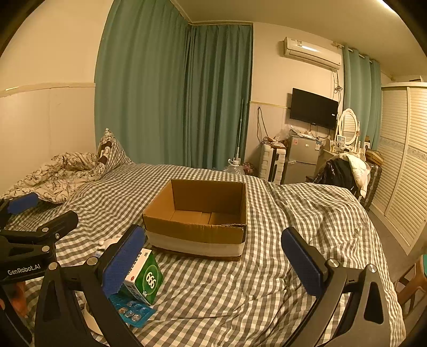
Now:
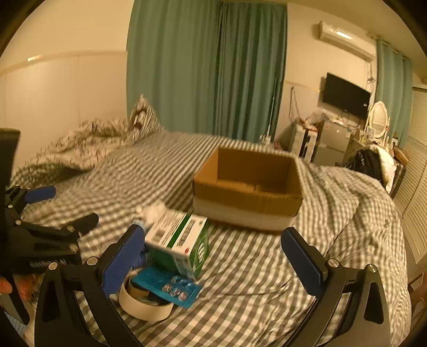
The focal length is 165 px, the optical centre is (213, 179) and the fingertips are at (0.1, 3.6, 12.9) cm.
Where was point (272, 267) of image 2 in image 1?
[224, 292]
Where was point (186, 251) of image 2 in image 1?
[132, 278]
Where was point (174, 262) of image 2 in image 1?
[127, 288]
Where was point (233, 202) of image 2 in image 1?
[179, 233]
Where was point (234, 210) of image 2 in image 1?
[182, 241]
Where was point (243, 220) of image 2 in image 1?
[192, 249]
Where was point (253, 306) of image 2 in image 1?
[203, 329]
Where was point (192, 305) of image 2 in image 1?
[145, 326]
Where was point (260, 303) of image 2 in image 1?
[212, 325]
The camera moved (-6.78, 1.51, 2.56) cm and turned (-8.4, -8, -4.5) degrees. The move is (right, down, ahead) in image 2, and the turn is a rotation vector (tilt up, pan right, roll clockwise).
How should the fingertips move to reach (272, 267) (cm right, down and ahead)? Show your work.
In image 1: (224, 292)
Lens distortion: too large to triangulate
Estimated depth ≈ 26.8 cm
Right of the camera ≈ 11.3 cm
Down from the camera ≈ 16.9 cm
From the fingertips = (right, down, depth) − fingertips = (11.3, 16.9, 26.8) − (0.1, 3.6, 12.9) = (11.2, 13.3, 13.9) cm
Between the fingers? no
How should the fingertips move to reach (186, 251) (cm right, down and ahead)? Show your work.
In image 1: (132, 278)
Lens distortion: too large to triangulate
Estimated depth ≈ 20.4 cm
Right of the camera ≈ -3.6 cm
Down from the camera ≈ 9.6 cm
From the fingertips = (right, down, depth) − fingertips = (-3.6, 9.6, 20.4) − (0.1, 3.6, 12.9) = (-3.7, 6.0, 7.5) cm
Between the fingers? no
